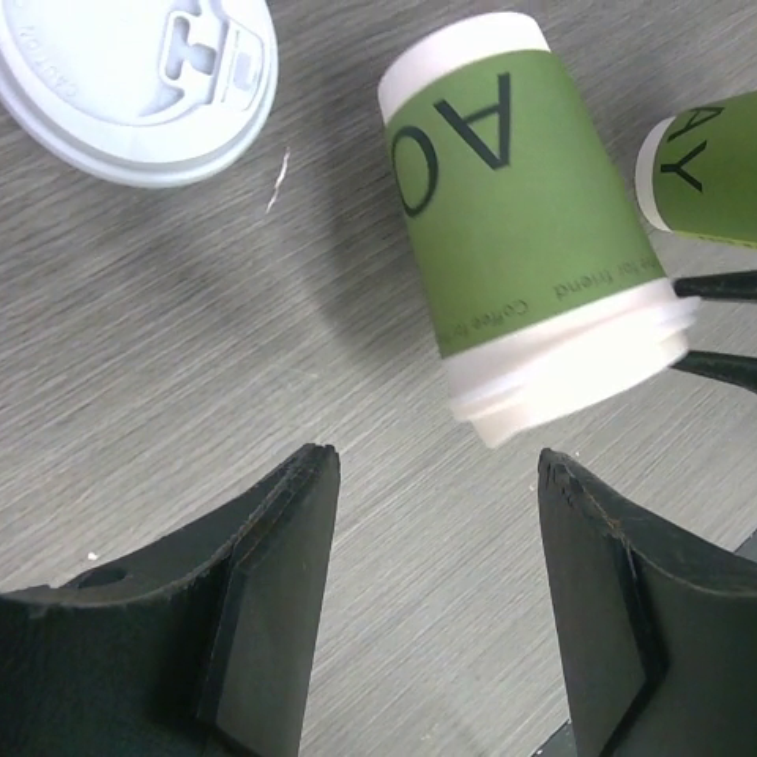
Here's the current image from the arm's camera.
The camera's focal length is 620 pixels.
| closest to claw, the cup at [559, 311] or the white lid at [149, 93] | cup |
